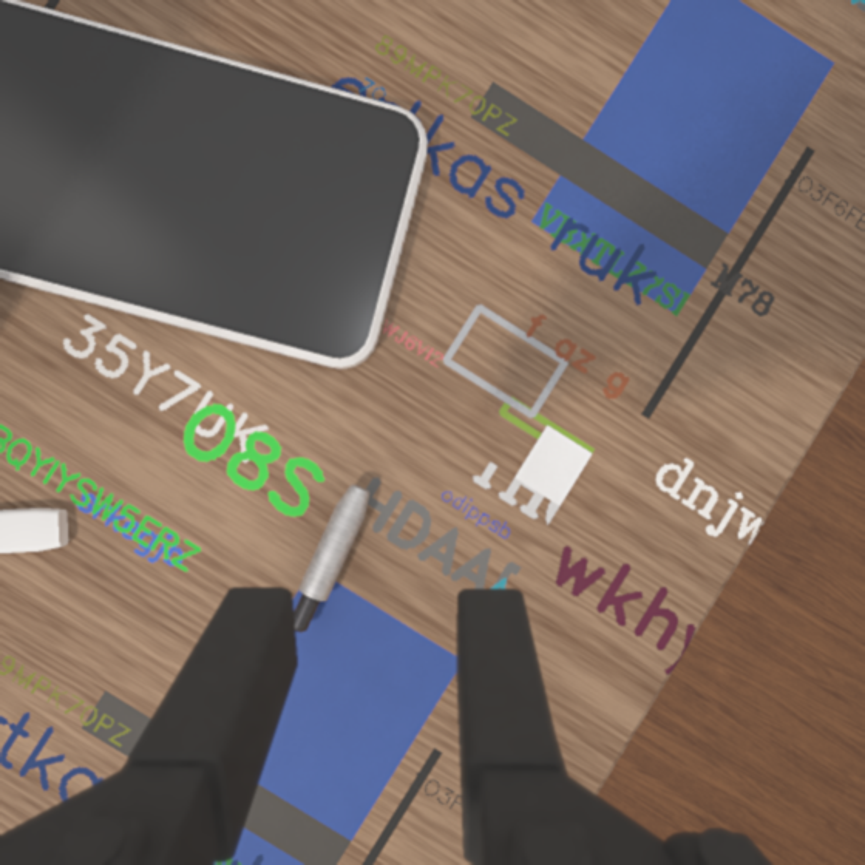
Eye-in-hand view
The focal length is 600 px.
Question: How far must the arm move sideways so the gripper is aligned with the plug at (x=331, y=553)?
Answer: 0.8 inches to the left

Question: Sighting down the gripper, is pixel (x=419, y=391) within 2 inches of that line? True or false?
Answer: true

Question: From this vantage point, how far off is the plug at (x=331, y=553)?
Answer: 6.6 inches

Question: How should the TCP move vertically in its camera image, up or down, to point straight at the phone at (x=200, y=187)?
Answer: up

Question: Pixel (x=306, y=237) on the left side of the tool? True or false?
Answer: true

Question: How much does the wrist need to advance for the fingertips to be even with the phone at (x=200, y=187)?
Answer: 3.9 inches

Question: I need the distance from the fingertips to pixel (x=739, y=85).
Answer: 7.4 inches

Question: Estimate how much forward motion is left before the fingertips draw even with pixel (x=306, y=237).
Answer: 3.7 inches

